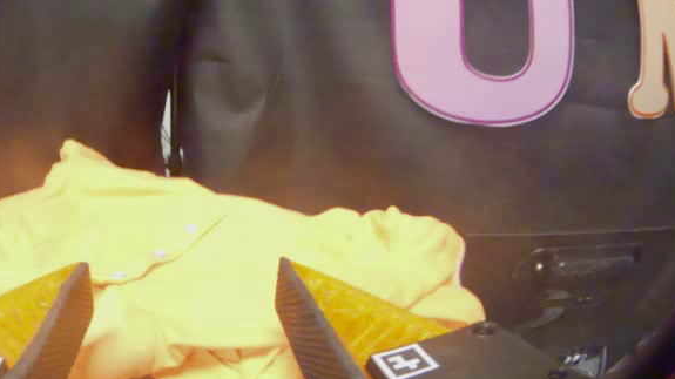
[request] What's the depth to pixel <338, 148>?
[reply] About 59.9 cm.
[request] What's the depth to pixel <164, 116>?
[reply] About 52.8 cm.
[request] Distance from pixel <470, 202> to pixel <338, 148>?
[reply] About 23.1 cm.
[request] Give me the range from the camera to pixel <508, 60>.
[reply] About 46.8 cm.
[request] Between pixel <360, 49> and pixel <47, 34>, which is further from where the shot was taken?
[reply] Pixel <360, 49>.
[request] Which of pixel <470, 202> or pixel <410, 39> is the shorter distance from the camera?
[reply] Pixel <410, 39>.
